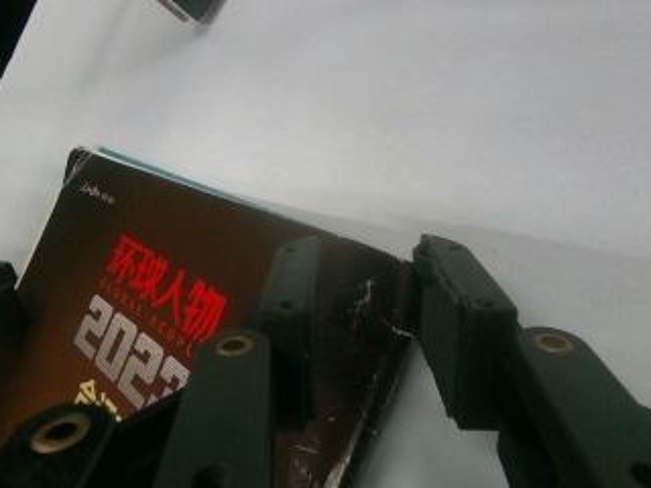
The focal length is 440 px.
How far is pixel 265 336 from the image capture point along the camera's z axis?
7.2cm

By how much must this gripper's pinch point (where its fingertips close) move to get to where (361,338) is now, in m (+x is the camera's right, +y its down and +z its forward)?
(-0.002, 0.014, -0.016)

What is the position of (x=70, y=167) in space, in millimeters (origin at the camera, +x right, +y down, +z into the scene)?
(-136, -41, 236)

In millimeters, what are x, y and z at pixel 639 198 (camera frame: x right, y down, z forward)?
(66, -10, 92)

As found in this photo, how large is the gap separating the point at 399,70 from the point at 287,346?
3.94 inches

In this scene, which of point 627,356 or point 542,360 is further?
point 627,356

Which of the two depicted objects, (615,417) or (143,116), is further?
(143,116)

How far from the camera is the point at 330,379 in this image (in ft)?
0.319

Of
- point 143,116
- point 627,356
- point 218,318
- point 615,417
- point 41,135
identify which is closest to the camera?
point 615,417

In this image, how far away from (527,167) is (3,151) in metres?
0.347

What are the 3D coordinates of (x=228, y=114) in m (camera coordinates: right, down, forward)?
(-0.039, -0.052, 0.178)

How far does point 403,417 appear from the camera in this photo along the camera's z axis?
0.102m

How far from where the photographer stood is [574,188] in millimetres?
99

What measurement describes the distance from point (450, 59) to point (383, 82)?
21mm

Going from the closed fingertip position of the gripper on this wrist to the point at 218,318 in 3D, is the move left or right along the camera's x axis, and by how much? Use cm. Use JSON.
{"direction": "left", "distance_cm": 4.2}

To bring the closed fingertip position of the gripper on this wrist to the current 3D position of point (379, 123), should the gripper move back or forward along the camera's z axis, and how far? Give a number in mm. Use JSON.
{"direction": "forward", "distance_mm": 23}

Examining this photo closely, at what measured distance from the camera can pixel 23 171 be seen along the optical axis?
0.281 m

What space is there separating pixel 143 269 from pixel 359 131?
3.94 inches

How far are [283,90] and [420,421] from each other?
122 mm

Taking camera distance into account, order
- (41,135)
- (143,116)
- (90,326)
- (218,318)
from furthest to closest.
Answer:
(41,135) > (143,116) > (90,326) > (218,318)

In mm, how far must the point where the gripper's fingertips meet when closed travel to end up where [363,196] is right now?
28

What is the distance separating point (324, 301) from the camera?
0.345 ft

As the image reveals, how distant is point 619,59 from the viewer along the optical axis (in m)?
0.102

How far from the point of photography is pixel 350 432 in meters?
0.091

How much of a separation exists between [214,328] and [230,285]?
14mm

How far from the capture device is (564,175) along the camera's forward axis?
0.333 feet

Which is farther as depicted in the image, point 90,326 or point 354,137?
point 90,326
